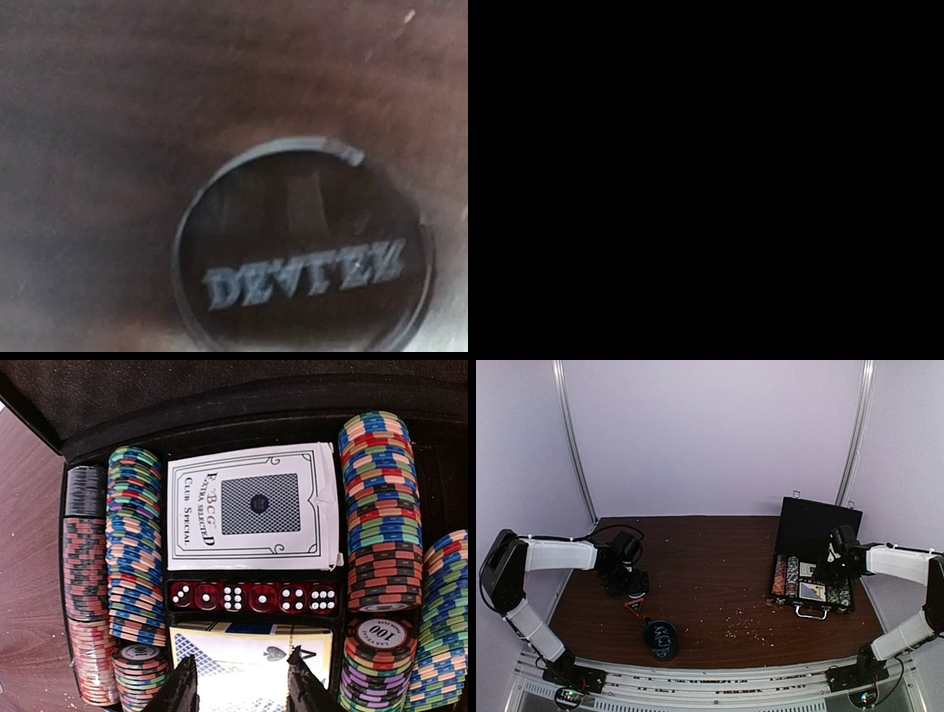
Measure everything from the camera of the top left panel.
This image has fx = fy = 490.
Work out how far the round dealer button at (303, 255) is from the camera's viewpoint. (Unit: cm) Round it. 12 centimeters.
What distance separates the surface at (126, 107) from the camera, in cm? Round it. The camera is 11 centimeters from the surface at (126, 107).
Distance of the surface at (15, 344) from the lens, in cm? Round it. 13 centimeters from the camera.
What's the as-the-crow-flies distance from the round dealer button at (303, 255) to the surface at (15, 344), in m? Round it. Around 0.09 meters.
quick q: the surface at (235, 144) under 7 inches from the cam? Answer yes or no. yes
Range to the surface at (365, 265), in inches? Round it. The surface at (365, 265) sits about 5 inches away.
